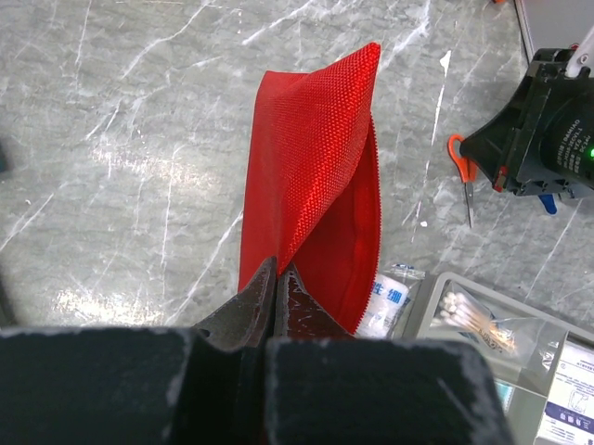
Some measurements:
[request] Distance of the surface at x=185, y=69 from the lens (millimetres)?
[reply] 298 millimetres
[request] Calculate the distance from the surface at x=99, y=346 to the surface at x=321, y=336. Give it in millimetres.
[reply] 50 millimetres
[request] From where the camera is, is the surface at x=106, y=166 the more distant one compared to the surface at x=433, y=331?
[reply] no
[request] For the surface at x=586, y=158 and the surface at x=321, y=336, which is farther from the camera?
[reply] the surface at x=586, y=158
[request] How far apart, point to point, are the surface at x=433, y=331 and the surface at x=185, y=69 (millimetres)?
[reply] 322 millimetres
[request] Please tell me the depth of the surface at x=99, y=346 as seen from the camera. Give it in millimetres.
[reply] 33 millimetres
